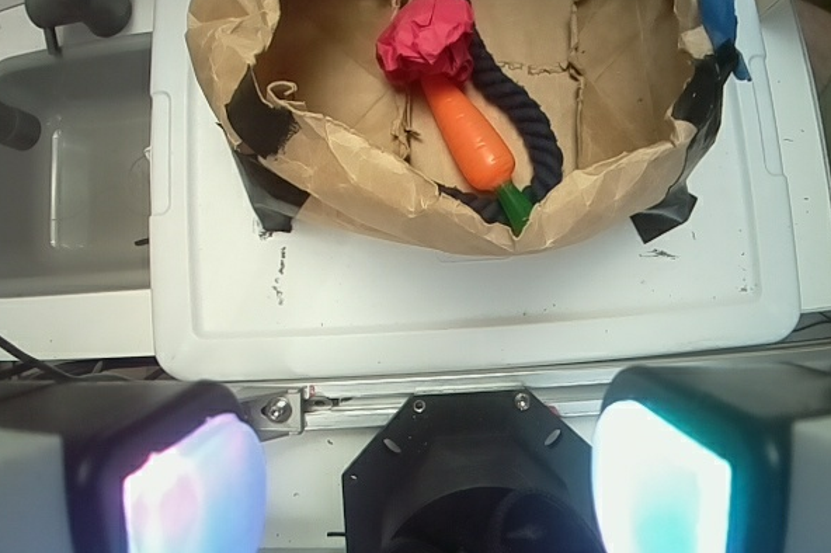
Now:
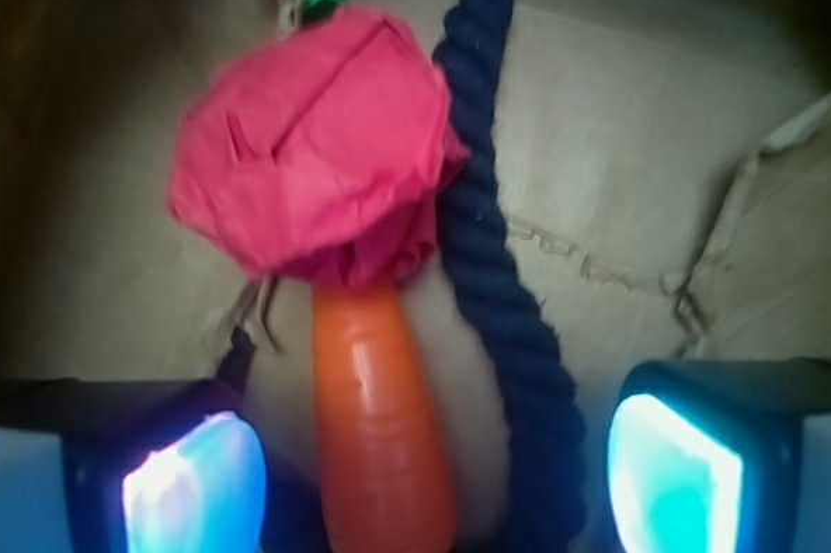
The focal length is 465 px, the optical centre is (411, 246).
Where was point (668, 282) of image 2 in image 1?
[563, 65]
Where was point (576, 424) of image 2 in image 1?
[544, 117]
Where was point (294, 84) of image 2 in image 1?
[425, 8]
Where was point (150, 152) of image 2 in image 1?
[336, 82]
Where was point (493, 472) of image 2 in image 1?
[521, 158]
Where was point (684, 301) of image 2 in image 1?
[570, 69]
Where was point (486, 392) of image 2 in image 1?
[507, 128]
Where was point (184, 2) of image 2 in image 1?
[333, 16]
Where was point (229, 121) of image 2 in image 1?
[411, 22]
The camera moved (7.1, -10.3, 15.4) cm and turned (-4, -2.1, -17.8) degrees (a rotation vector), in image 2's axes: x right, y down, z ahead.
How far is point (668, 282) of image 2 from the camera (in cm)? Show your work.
Match in image 1: (563, 65)
Lens distortion: small
Corrected for the turn = (563, 65) rotated by (4, 2.1, 17.8) degrees = (642, 85)
Disparity in y = 85 - 282 = -197 px
Pixels from centre = 85 - 246 = -161 px
Depth = (focal length × move down - pixels from centre × move ahead) / disparity = (465 × (-10.3) - (-161) × 15.4) / (-197) = (-4789.5 - (-2479.4)) / (-197) = -2310.1 / (-197) = 11.7 cm
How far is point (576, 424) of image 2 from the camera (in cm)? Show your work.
Match in image 1: (544, 117)
Lens distortion: small
Corrected for the turn = (544, 117) rotated by (4, 2.1, 17.8) degrees = (605, 131)
Disparity in y = 131 - 424 = -293 px
Pixels from centre = 131 - 246 = -115 px
Depth = (focal length × move down - pixels from centre × move ahead) / disparity = (465 × (-10.3) - (-115) × 15.4) / (-293) = (-4789.5 - (-1771)) / (-293) = -3018.5 / (-293) = 10.3 cm
